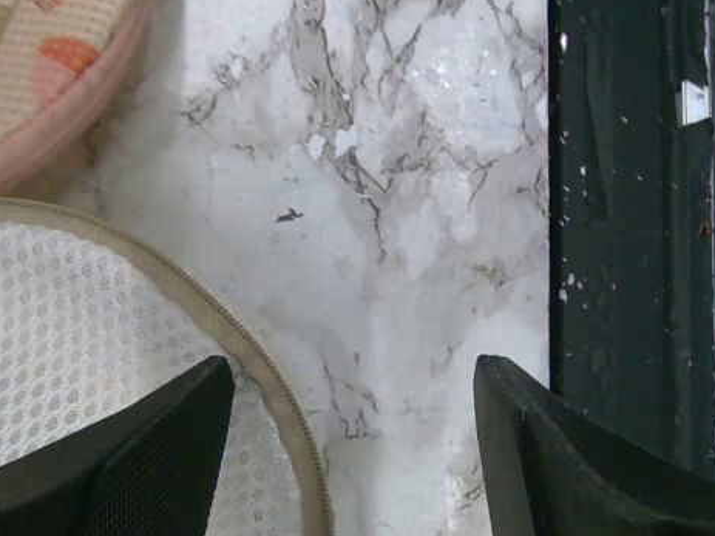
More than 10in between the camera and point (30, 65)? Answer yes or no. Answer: no
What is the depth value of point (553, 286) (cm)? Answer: 24.0cm
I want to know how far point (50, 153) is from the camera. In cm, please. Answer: 19.0cm
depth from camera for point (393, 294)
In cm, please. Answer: 23.3cm
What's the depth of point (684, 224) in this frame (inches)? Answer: 9.6in
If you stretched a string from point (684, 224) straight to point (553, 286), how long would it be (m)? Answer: 0.055m
